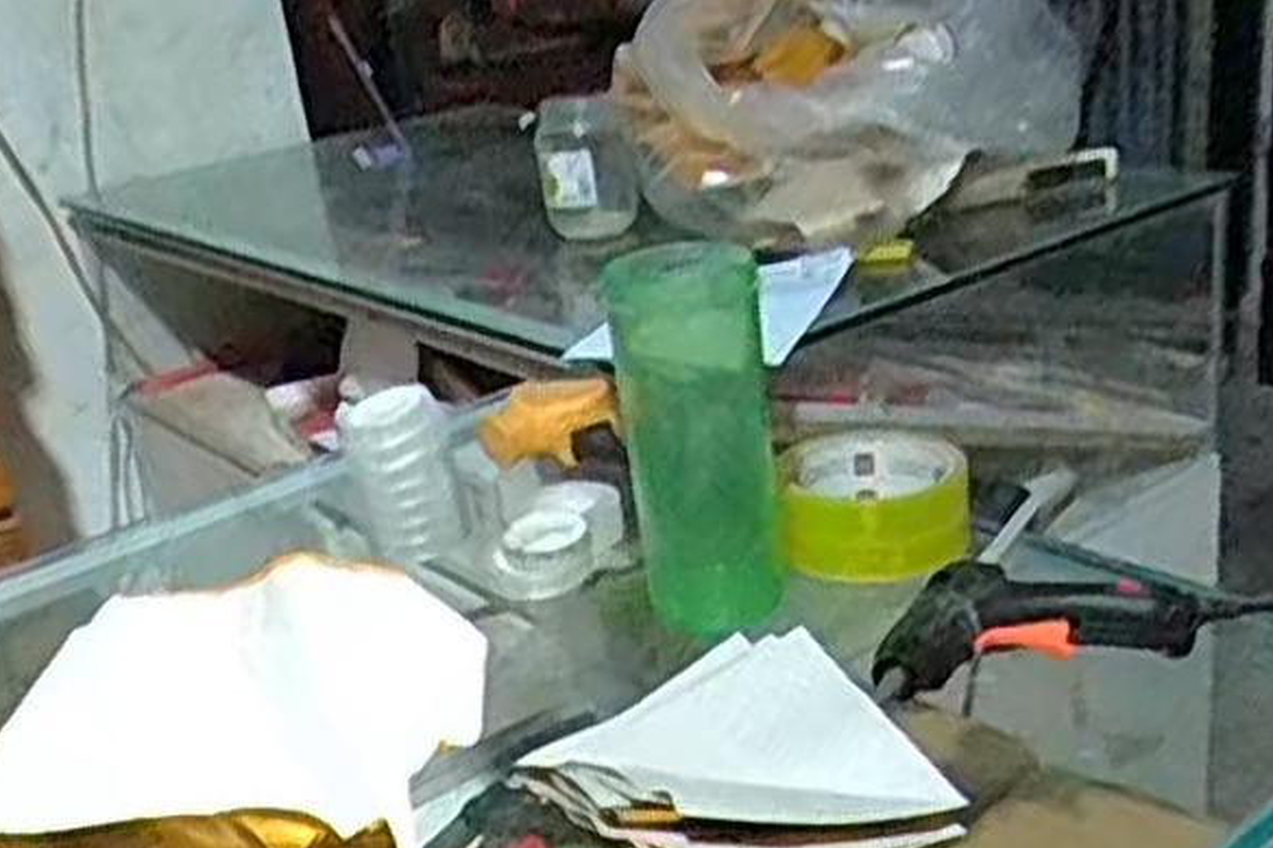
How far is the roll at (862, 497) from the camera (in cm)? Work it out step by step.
Edges: (780, 506), (970, 506)
Real size ≈ 8.9 cm
Apparent size = 970 − 780 = 190 px
Focal length ≈ 1540 px
Depth = focal length × real size / apparent size = 1540 × 8.9 / 190 = 72.1 cm
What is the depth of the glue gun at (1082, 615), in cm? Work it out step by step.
Edges: (874, 653), (1200, 601)
Real size ≈ 13.0 cm
Apparent size = √((1200 − 874)² + (653 − 601)²) = 330 px
Depth = focal length × real size / apparent size = 1540 × 13.0 / 330 = 60.7 cm
